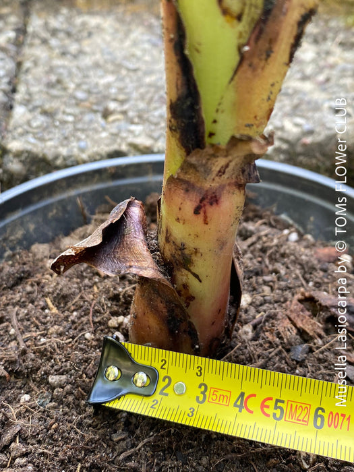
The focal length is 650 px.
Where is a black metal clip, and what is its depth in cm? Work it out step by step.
Location: (121, 375)
Edges: (97, 371), (157, 380)
Size in the image = sqrt((157 - 97)**2 + (380 - 371)**2) = 61 px
Physical size ~ 1.6 cm
Distance = focal length * physical size / size in the image = 650 * 1.6 / 61 = 17.0 cm
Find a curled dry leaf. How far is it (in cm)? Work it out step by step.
Location: (137, 261)
Edges: (100, 226), (187, 351)
Size in the image = sqrt((187 - 100)**2 + (351 - 226)**2) = 152 px
Physical size ~ 3.9 cm
Distance = focal length * physical size / size in the image = 650 * 3.9 / 152 = 16.7 cm
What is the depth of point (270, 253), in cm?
23.2
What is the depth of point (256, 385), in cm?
17.3
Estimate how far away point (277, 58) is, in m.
0.136
